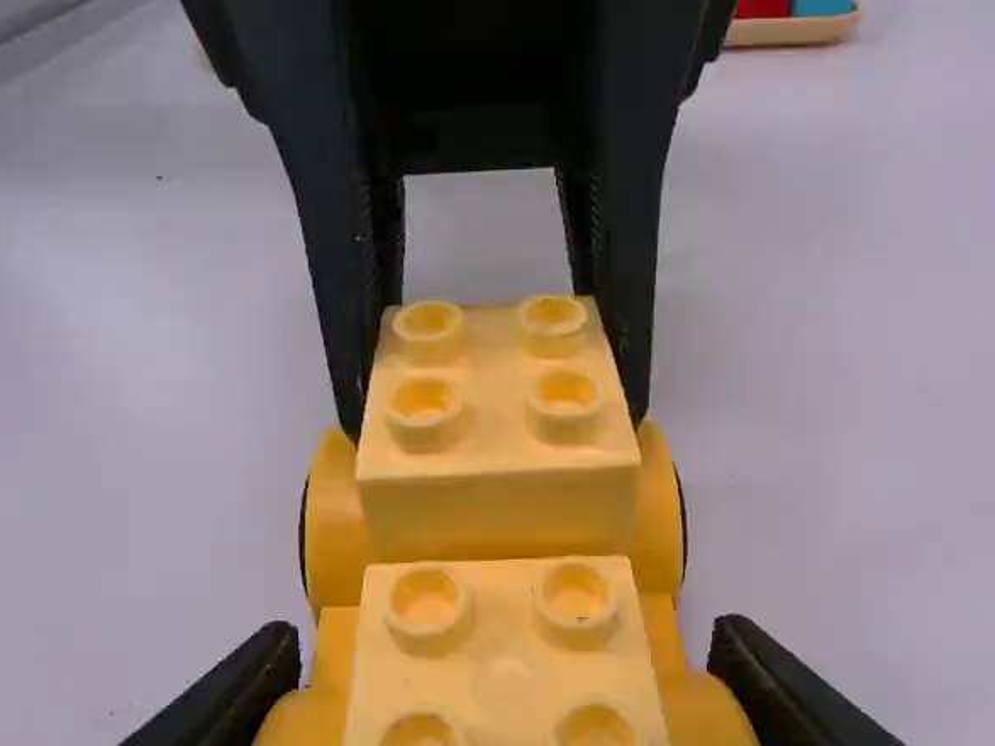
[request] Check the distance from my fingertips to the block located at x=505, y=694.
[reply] 0.030 m, roughly.
